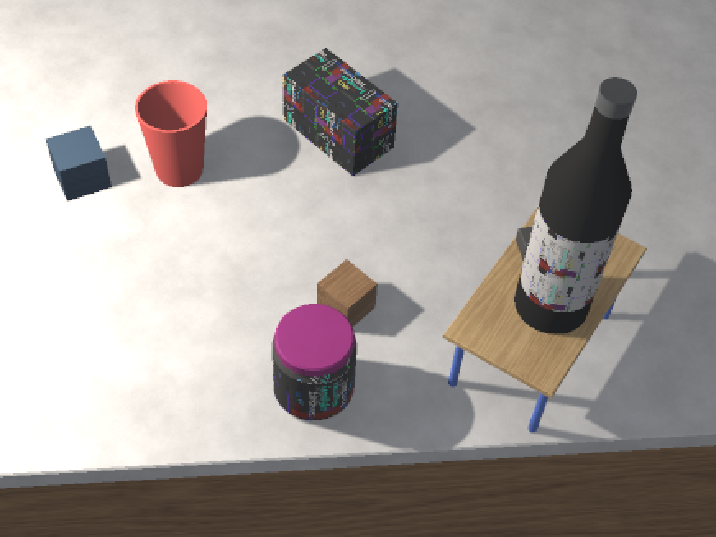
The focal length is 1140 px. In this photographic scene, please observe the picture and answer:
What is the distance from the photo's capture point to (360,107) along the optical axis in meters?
1.340

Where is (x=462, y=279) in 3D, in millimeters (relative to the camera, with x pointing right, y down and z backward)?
(120, 13, -1297)

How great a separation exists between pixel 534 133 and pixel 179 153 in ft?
1.472

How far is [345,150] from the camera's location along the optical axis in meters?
1.358

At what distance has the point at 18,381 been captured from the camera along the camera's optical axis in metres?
1.198

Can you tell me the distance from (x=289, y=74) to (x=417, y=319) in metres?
0.341

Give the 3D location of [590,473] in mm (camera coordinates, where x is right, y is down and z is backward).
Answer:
(436, 385, -2117)

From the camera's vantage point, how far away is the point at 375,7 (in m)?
1.562

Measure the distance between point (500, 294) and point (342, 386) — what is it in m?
0.184

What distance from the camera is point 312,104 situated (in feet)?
4.444

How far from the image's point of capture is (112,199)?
4.415 ft

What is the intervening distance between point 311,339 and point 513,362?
0.653 feet

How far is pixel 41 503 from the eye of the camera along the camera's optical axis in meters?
2.044

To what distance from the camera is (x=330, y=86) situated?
1359mm

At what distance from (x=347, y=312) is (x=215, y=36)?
494 millimetres

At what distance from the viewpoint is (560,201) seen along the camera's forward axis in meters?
0.976

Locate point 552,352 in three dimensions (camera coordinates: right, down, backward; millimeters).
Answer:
(191, 82, -1109)
